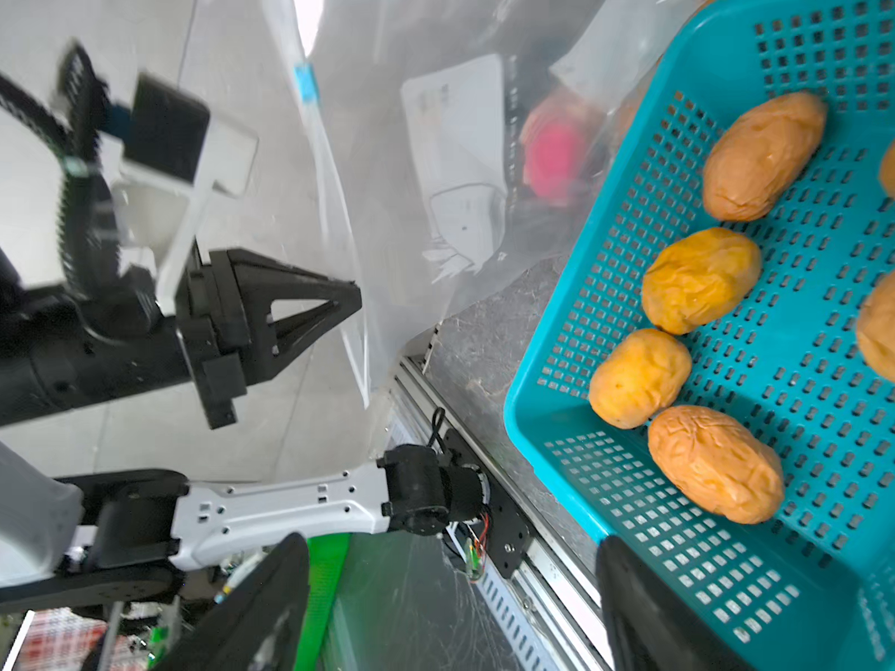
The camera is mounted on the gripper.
**Question:** Homework: in the wrist camera image, how far above or below the gripper axis is the teal perforated basket @ <870, 581>? Round it.
**Answer:** Go 13 centimetres down.

**Question:** Right or left: which way to slide the gripper toward the potato @ <721, 467>?
**Answer:** Right, as far as I can tell.

**Question:** Teleop check — nudging the hand 4.9 centimetres forward, would it still be short of the teal perforated basket @ <870, 581>? (Y/N)
**Answer:** Y

**Question:** lateral delta fingertips to the teal perforated basket @ <870, 581>
Round it.
**Answer:** 24 centimetres to the right.

